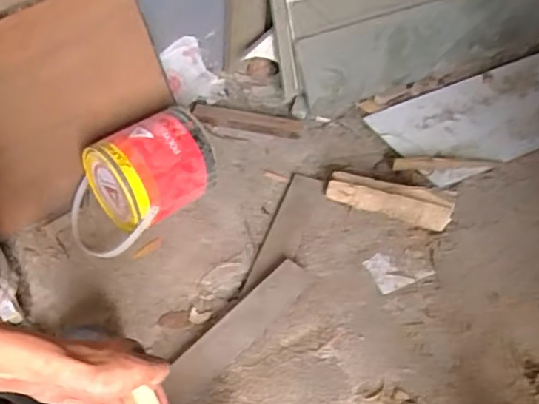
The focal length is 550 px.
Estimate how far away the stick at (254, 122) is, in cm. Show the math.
Opposite edges: (191, 111), (303, 129)
Real span: about 21.7 cm
Span in pixels = sqrt((303 - 191)^2 + (129 - 111)^2) = 113 px
Distance = focal length * real span / span in pixels = 550 * 21.7 / 113 = 105.6 cm
